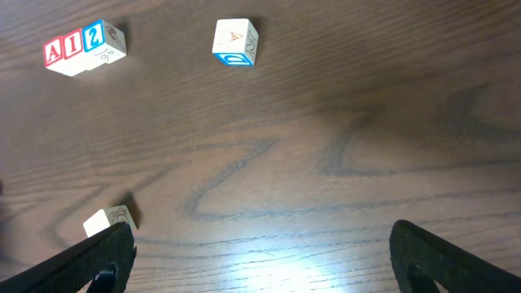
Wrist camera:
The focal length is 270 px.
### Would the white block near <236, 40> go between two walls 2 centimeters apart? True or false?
False.

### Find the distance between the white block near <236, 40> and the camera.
22.2 centimeters.

